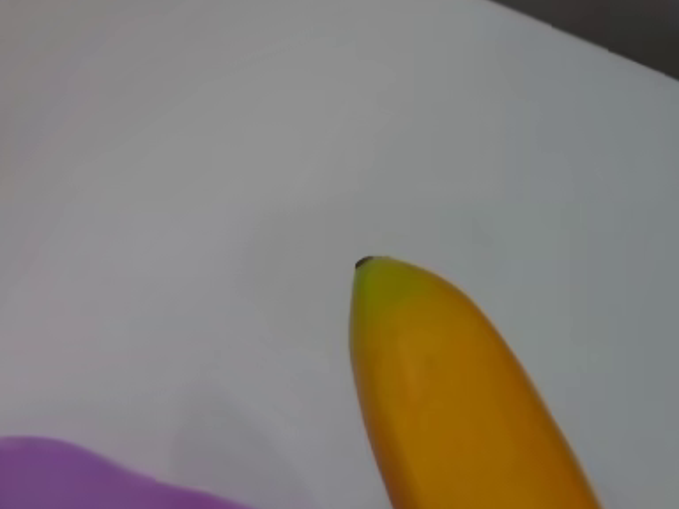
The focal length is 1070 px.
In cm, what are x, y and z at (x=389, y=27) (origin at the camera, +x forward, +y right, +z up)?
(52.0, 2.4, 10.9)

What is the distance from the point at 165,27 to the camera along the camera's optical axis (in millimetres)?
514

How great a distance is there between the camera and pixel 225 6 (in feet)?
1.732

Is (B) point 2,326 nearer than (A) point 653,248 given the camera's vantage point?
Yes

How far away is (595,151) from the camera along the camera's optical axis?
18.42 inches

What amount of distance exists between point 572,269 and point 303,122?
0.134m

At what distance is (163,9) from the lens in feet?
1.719

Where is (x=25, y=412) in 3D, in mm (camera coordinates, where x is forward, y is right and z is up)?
(361, -106, -54)

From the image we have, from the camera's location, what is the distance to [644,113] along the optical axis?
484 millimetres

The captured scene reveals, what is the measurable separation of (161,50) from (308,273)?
0.154 m

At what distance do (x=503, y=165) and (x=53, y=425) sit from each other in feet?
0.711

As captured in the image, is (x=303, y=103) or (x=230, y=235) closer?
(x=230, y=235)

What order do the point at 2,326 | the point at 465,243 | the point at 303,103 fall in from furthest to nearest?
1. the point at 303,103
2. the point at 465,243
3. the point at 2,326

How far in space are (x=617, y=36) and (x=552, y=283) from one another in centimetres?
20.3

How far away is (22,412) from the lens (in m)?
0.361

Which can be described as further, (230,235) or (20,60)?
(20,60)

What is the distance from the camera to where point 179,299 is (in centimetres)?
39.8

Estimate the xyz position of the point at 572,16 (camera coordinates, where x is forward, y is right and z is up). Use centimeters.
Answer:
(57.4, 12.3, 12.6)

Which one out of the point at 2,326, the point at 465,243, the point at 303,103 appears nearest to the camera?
the point at 2,326

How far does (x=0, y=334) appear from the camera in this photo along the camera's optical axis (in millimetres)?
383

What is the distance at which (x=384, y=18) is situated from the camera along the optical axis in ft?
1.723

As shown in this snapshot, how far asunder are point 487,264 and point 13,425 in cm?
18.7

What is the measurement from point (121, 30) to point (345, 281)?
0.614ft
